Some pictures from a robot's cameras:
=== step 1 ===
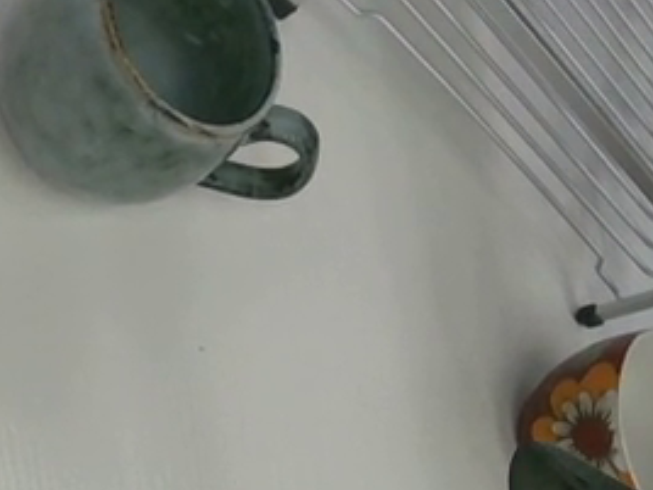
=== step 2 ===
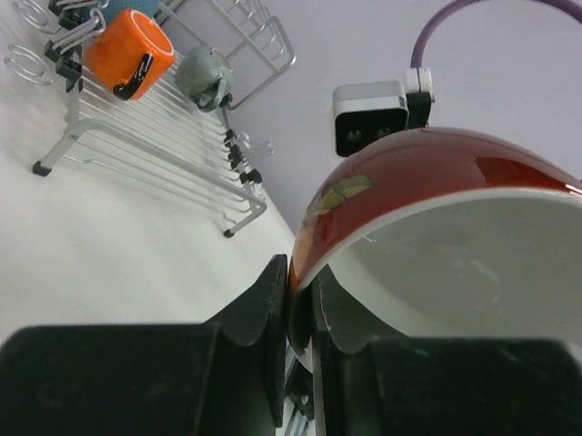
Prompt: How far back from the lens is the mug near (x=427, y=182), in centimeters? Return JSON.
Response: {"value_cm": 9.4}

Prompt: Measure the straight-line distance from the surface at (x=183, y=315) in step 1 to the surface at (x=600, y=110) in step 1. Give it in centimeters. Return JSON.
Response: {"value_cm": 24.8}

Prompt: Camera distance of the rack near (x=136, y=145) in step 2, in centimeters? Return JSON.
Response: {"value_cm": 39.6}

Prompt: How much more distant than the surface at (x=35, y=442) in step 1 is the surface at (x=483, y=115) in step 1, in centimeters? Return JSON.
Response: {"value_cm": 26.7}

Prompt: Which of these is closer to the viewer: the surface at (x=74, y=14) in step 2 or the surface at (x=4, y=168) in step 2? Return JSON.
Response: {"value": "surface at (x=4, y=168) in step 2"}

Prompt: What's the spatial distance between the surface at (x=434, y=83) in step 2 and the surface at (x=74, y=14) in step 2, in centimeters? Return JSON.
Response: {"value_cm": 63.7}

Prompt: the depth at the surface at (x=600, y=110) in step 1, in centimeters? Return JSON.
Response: {"value_cm": 51.6}

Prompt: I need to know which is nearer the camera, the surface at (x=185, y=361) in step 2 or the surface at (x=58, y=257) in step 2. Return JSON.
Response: {"value": "surface at (x=185, y=361) in step 2"}

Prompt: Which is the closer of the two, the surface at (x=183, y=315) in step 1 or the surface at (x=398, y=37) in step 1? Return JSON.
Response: {"value": "surface at (x=183, y=315) in step 1"}

